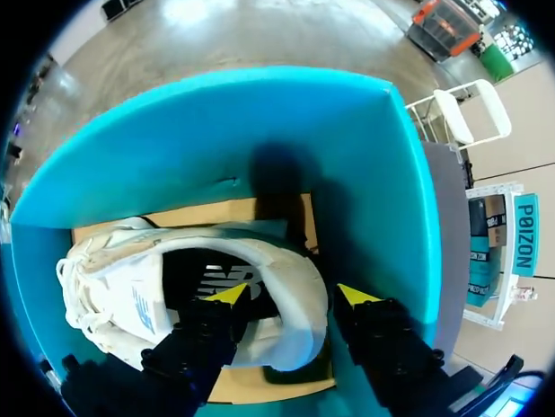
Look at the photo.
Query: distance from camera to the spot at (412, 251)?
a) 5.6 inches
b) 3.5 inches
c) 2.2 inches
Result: c)
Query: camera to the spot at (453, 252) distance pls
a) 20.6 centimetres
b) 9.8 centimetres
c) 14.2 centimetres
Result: a)
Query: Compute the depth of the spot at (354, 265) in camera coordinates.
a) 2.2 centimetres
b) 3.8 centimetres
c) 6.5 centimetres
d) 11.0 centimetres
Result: d)
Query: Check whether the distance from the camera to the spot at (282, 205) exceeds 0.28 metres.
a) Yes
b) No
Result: b)
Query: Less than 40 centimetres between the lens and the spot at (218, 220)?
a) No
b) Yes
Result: b)
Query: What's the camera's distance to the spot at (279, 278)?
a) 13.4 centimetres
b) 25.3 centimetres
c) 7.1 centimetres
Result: c)
